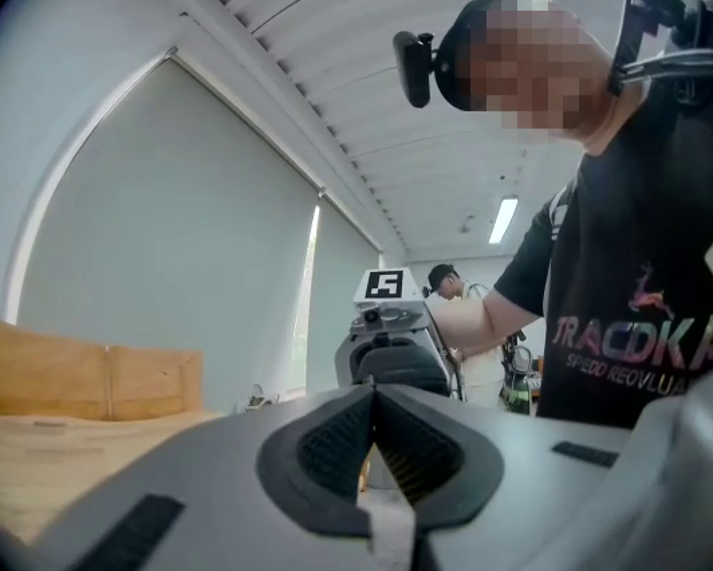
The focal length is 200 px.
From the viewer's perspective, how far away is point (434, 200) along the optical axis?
2426 millimetres

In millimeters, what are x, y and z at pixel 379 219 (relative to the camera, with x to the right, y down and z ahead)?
(332, -961, 2813)

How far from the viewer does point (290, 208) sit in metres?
1.643

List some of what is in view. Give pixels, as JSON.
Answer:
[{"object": "case", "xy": [402, 365]}]

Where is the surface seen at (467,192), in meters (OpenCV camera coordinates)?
(1.351, -1.162, 2.152)

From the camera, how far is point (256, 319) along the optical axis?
132.6 centimetres

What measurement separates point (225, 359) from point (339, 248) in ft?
5.394

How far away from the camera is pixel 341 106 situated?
53.92 inches

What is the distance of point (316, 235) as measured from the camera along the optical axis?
1966mm

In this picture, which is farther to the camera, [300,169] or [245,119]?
[300,169]

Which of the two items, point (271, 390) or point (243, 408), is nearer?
point (243, 408)

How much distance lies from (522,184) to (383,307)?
8.994 feet

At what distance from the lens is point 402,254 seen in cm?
393.5

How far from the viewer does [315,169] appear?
1.770m

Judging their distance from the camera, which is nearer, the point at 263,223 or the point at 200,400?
the point at 200,400

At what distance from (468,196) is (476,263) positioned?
5.876ft

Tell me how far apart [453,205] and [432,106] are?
1.445 metres

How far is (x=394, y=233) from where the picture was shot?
3359 mm
